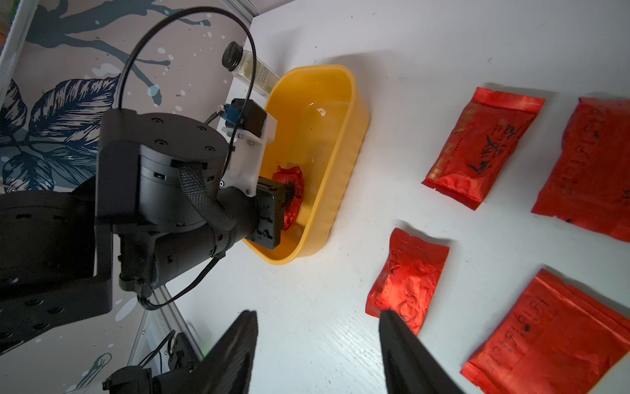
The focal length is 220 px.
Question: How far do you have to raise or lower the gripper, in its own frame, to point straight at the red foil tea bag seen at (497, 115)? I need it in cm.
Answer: 5.8 cm up

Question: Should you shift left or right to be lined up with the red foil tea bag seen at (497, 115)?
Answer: right

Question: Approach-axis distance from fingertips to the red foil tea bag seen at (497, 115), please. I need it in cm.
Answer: 15.3 cm

